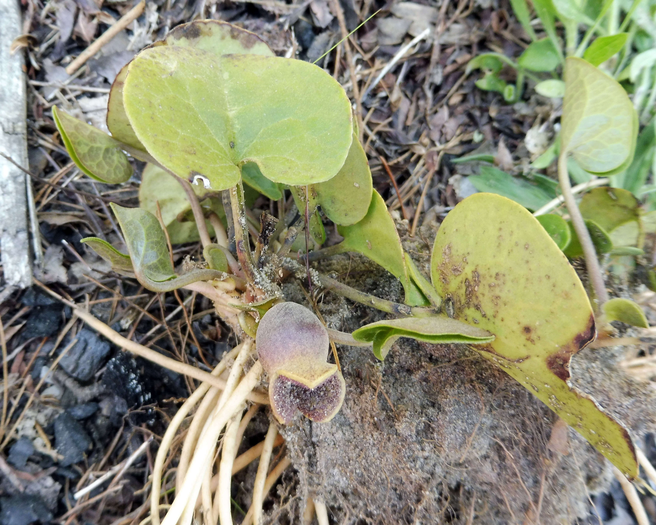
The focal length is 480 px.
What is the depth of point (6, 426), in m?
0.162
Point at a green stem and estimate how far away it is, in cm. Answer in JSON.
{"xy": [582, 234], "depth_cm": 13.3}
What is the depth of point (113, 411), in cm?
16.9
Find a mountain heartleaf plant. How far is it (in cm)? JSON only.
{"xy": [329, 178], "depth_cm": 11.1}
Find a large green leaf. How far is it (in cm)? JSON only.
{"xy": [523, 310], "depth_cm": 11.3}
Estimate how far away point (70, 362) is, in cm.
17.0
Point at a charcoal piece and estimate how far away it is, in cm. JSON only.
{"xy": [70, 439], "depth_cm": 16.4}
